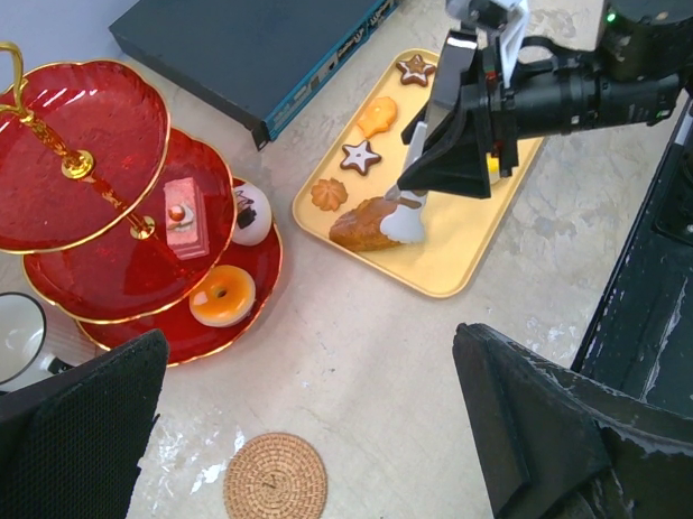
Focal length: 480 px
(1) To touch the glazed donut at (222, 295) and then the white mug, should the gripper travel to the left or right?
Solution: left
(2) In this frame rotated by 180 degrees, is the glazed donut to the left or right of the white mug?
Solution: left
